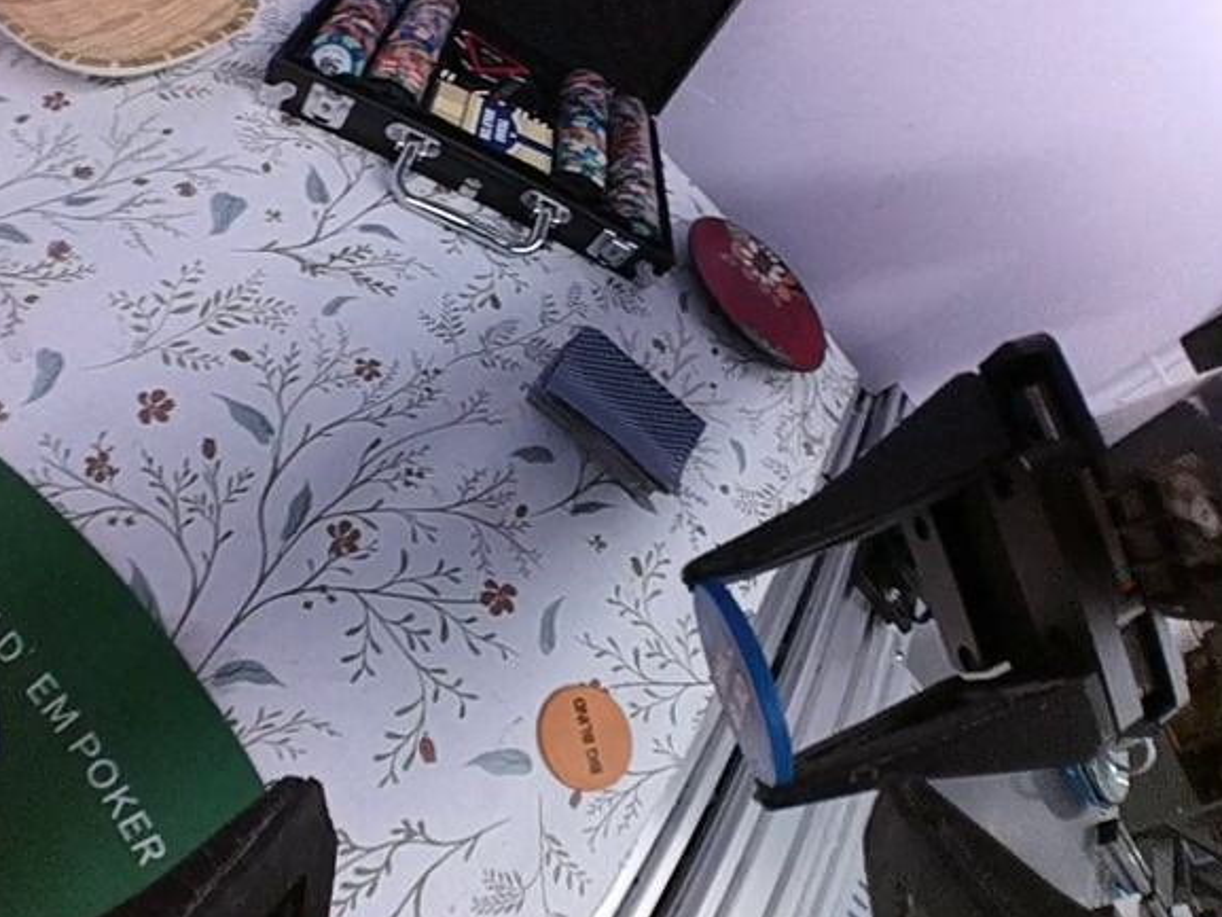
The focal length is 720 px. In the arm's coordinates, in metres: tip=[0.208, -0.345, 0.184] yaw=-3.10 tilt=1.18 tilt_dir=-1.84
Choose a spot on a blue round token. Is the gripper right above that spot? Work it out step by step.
Blue round token: pixel (746, 689)
Going straight down, the gripper lands at: (293, 852)
Error right in the image ≈ 0.043 m
Error up in the image ≈ 0.030 m
Image right, in the arm's axes = (cos(yaw), sin(yaw)) = (cos(-3.10), sin(-3.10)) = (-0.999, -0.042)
Image up, in the arm's axes = (-sin(yaw), cos(yaw)) = (0.042, -0.999)
Move = error right * image right + error up * image up = 0.043 * (-0.999, -0.042) + 0.030 * (0.042, -0.999) = (-0.042, -0.032) m
New position = tip + move = (0.208, -0.345) + (-0.042, -0.032) = (0.166, -0.377) m
Distance to move = sqrt((-0.042)^2 + (-0.032)^2) = 0.053 m
Lined up (within 0.02 m)? 0.053 >= 0.02, so no
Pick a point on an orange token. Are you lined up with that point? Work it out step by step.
Orange token: pixel (583, 725)
Going straight down, the gripper lands at: (293, 852)
Error right in the image ≈ 0.120 m
Error up in the image ≈ 0.071 m
Image right, in the arm's axes = (cos(yaw), sin(yaw)) = (cos(-3.10), sin(-3.10)) = (-0.999, -0.042)
Image up, in the arm's axes = (-sin(yaw), cos(yaw)) = (0.042, -0.999)
Move = error right * image right + error up * image up = 0.120 * (-0.999, -0.042) + 0.071 * (0.042, -0.999) = (-0.117, -0.076) m
New position = tip + move = (0.208, -0.345) + (-0.117, -0.076) = (0.091, -0.421) m
Distance to move = sqrt((-0.117)^2 + (-0.076)^2) = 0.140 m
Lined up (within 0.02 m)? 0.140 >= 0.02, so no
